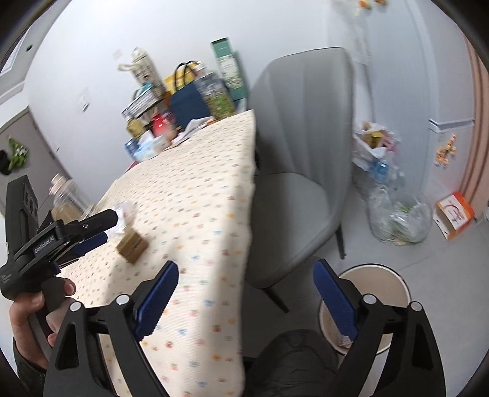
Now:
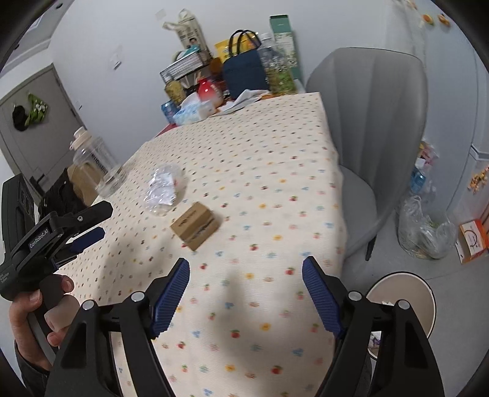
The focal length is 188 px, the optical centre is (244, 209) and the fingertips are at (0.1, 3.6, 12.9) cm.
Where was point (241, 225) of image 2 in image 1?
[160, 242]
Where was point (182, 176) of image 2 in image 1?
[133, 209]
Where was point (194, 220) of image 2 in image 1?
[127, 241]
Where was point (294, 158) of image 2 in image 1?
[208, 180]
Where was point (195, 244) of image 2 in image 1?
[133, 259]
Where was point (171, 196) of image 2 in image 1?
[122, 226]
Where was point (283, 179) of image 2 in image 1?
[195, 200]
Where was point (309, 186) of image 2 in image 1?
[211, 202]
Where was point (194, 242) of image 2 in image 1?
[131, 258]
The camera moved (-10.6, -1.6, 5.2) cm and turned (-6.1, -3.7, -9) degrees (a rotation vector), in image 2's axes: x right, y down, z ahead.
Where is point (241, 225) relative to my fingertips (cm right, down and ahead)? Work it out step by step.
In image 1: (160, 242)
Lens distortion: too large to triangulate
Depth ≈ 21.3 cm
Right of the camera = (x − centre x) × depth ÷ focal length = (241 − 244) × 21.3 ÷ 188 = -0.3 cm
Down from the camera = (y − centre y) × depth ÷ focal length = (225 − 209) × 21.3 ÷ 188 = 1.8 cm
Offset = (right, down, depth) − fingertips = (-0.3, 1.8, 21.3) − (0.1, 3.6, 12.9) = (-0.4, -1.8, 8.4) cm
Would closing now pinch that exact spot? no
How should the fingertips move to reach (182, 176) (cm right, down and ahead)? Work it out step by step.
In image 1: (133, 209)
Lens distortion: too large to triangulate
Depth ≈ 34.3 cm
Right of the camera ≈ -11.9 cm
Down from the camera ≈ -6.2 cm
Offset = (right, down, depth) − fingertips = (-11.9, -6.2, 34.3) − (0.1, 3.6, 12.9) = (-12.0, -9.8, 21.4) cm
Would closing now pinch that exact spot? no
